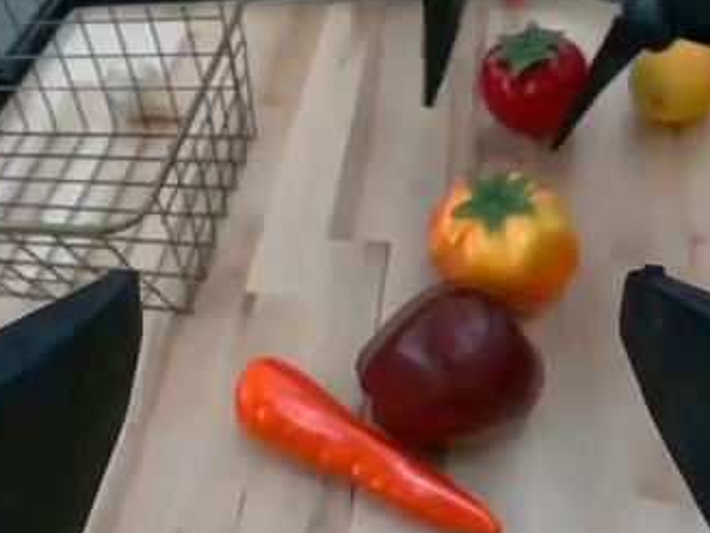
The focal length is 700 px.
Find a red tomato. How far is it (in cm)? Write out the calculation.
Pixel: (537, 79)
Endpoints: (500, 124), (556, 31)
Apparent span = sqrt((556 - 500)^2 + (124 - 31)^2) = 109 px
Physical span: about 7.0 cm
Distance from the camera = focal length * physical span / apparent span = 700 * 7.0 / 109 = 45.0 cm
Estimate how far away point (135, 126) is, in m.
0.567
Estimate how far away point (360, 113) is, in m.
0.534
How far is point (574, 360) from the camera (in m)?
0.374
